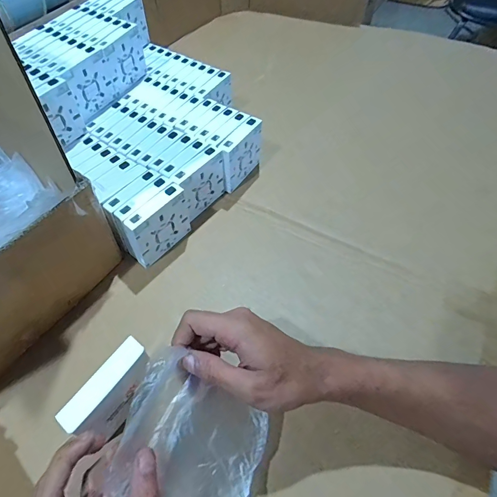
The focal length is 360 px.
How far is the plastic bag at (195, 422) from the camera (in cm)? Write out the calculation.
Endpoints: (120, 437), (268, 437)
Physical span ≈ 12.2 cm
Apparent span = 268 - 120 = 148 px
Distance from the camera = focal length × physical span / apparent span = 360 × 12.2 / 148 = 29.7 cm
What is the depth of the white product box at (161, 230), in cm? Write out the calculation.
Endpoints: (127, 250), (185, 198)
Physical span ≈ 10.2 cm
Apparent span = √((185 - 127)² + (250 - 198)²) = 78 px
Distance from the camera = focal length × physical span / apparent span = 360 × 10.2 / 78 = 47.1 cm
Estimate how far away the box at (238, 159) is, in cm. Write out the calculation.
Endpoints: (252, 116), (229, 193)
Physical span ≈ 12.3 cm
Apparent span = √((252 - 229)² + (193 - 116)²) = 80 px
Distance from the camera = focal length × physical span / apparent span = 360 × 12.3 / 80 = 55.4 cm
